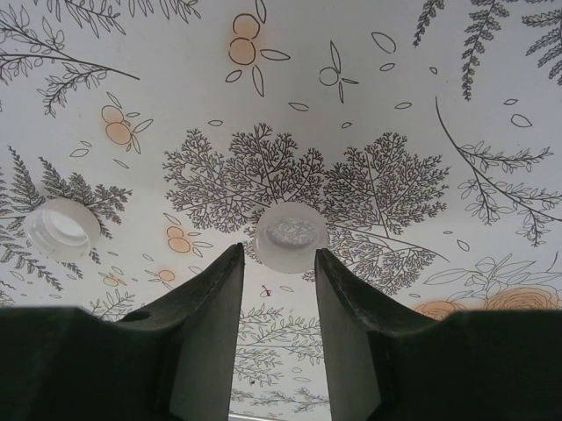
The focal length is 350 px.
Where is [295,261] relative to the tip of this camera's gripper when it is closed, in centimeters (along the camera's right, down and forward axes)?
(0.8, 0.7, 2.2)

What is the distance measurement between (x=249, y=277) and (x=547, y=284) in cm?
14.8

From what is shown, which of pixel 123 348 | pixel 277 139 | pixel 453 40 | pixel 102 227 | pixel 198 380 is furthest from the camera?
pixel 102 227

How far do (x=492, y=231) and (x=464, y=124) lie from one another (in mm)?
55

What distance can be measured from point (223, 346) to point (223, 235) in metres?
0.075

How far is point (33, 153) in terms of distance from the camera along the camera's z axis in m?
0.148

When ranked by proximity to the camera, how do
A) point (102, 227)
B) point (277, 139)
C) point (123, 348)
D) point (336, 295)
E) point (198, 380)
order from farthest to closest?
1. point (102, 227)
2. point (277, 139)
3. point (336, 295)
4. point (198, 380)
5. point (123, 348)

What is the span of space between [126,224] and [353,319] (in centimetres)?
13.2

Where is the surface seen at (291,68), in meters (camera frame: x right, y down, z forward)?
(0.003, -0.050, 0.122)

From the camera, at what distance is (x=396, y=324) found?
0.224ft

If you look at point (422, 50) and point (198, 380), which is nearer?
point (198, 380)

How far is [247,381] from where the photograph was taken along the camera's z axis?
0.775 ft

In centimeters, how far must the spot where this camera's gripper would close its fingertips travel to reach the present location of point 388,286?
6.6

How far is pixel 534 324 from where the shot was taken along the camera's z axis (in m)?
0.034

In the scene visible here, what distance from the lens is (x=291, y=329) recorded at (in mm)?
201

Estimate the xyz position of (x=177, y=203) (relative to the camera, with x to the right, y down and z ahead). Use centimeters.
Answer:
(-4.8, -0.2, 15.8)

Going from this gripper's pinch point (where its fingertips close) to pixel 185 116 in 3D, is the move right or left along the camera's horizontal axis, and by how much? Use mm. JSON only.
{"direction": "left", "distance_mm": 36}

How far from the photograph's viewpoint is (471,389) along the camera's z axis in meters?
0.033

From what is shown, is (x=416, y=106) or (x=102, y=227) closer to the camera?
(x=416, y=106)

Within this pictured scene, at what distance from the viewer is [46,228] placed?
0.163m

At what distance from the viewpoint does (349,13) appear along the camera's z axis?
4.38 inches

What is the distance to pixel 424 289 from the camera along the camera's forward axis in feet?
0.578

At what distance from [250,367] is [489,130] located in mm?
192

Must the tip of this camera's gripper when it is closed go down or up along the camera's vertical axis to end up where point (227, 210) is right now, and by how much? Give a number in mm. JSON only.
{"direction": "up", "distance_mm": 19}

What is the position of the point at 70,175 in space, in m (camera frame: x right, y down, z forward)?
(-0.095, -0.015, 0.154)

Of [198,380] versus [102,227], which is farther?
[102,227]

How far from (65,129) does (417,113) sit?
0.460 ft
